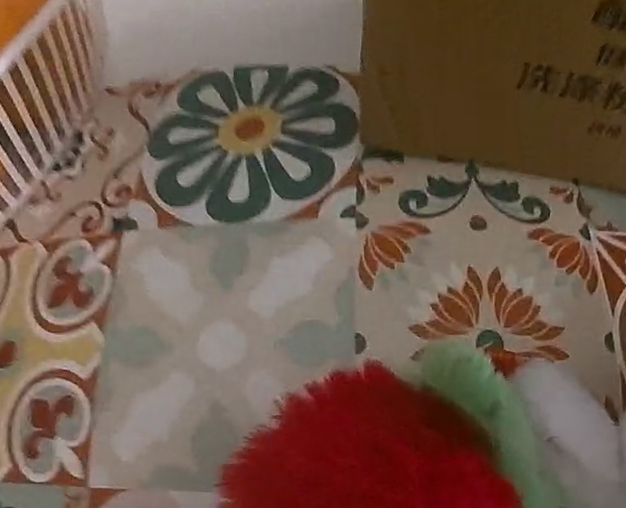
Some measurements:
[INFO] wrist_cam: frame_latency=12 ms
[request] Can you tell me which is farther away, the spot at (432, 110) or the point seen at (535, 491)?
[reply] the spot at (432, 110)
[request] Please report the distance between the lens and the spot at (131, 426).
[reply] approximately 17.7 cm
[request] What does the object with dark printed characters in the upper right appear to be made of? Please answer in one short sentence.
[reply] It appears to be made of cardboard.
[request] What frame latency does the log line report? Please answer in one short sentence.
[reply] The log line reports a frame latency of 12 ms.
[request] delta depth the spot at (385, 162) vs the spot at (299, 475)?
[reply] approximately 11.7 cm
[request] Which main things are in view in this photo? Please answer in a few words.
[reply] Patterned floor, brown box, white slatted object, fuzzy red, green and white material
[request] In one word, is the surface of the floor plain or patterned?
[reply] Patterned
